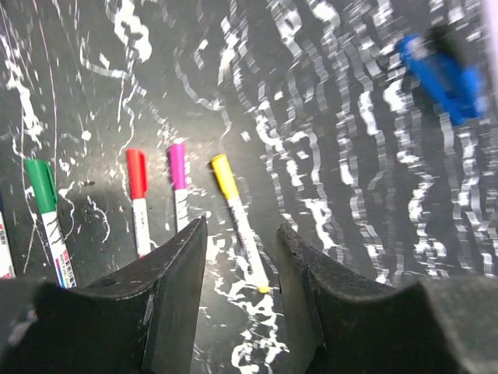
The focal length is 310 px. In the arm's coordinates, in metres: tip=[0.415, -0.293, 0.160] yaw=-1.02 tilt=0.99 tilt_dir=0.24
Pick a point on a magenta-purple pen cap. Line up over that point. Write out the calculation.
Magenta-purple pen cap: pixel (177, 151)
Where the gripper would land: (177, 217)
Gap right in the image ≈ -0.004 m
Gap up in the image ≈ 0.057 m
Image right, in the arm's axes = (cos(yaw), sin(yaw)) = (cos(-1.02), sin(-1.02)) = (0.523, -0.852)
Image up, in the arm's axes = (-sin(yaw), cos(yaw)) = (0.852, 0.523)
Move = gap right × image right + gap up × image up = -0.004 × (0.523, -0.852) + 0.057 × (0.852, 0.523) = (0.046, 0.033) m
New position = tip + move = (0.415, -0.293) + (0.046, 0.033) = (0.461, -0.260) m
Length of the move = √(0.046² + 0.033²) = 0.057 m
Lined up to begin with (within 0.02 m)? 0.057 ≥ 0.02, so no
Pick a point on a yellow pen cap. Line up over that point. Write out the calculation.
Yellow pen cap: pixel (220, 164)
Where the gripper would land: (177, 217)
Gap right in the image ≈ 0.037 m
Gap up in the image ≈ 0.049 m
Image right, in the arm's axes = (cos(yaw), sin(yaw)) = (cos(-1.02), sin(-1.02)) = (0.523, -0.852)
Image up, in the arm's axes = (-sin(yaw), cos(yaw)) = (0.852, 0.523)
Move = gap right × image right + gap up × image up = 0.037 × (0.523, -0.852) + 0.049 × (0.852, 0.523) = (0.061, -0.006) m
New position = tip + move = (0.415, -0.293) + (0.061, -0.006) = (0.476, -0.299) m
Length of the move = √(0.061² + (-0.006)²) = 0.061 m
Lined up to begin with (within 0.02 m)? 0.061 ≥ 0.02, so no
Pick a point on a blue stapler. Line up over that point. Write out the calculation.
Blue stapler: pixel (452, 79)
Where the gripper would land: (177, 217)
Gap right in the image ≈ 0.340 m
Gap up in the image ≈ 0.171 m
Image right, in the arm's axes = (cos(yaw), sin(yaw)) = (cos(-1.02), sin(-1.02)) = (0.523, -0.852)
Image up, in the arm's axes = (-sin(yaw), cos(yaw)) = (0.852, 0.523)
Move = gap right × image right + gap up × image up = 0.340 × (0.523, -0.852) + 0.171 × (0.852, 0.523) = (0.324, -0.200) m
New position = tip + move = (0.415, -0.293) + (0.324, -0.200) = (0.739, -0.493) m
Length of the move = √(0.324² + (-0.200)²) = 0.381 m
Lined up to begin with (within 0.02 m)? 0.381 ≥ 0.02, so no
